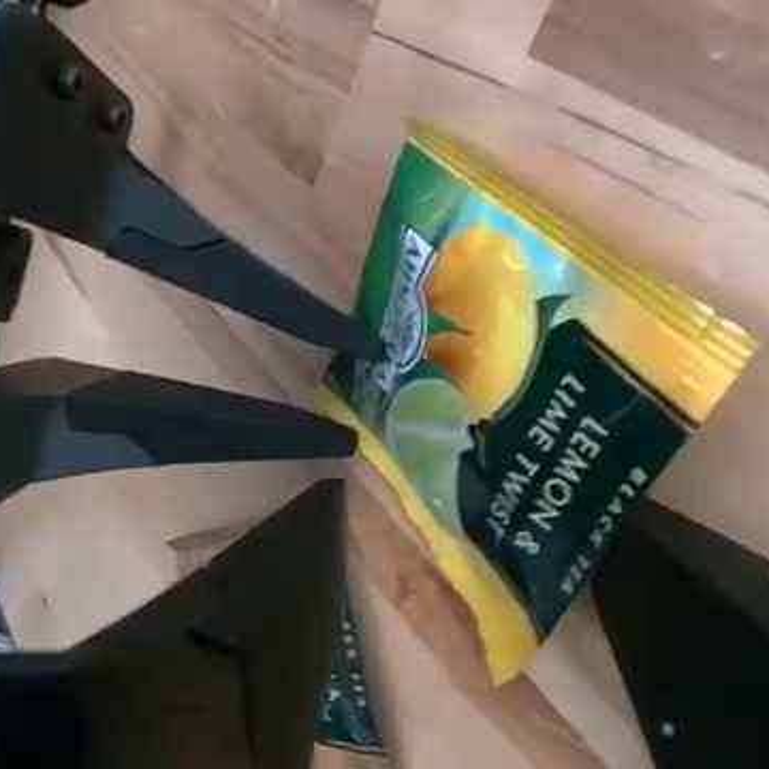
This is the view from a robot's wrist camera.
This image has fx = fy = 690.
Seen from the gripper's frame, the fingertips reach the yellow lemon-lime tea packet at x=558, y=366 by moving 12 mm right, 21 mm up and 5 mm forward.
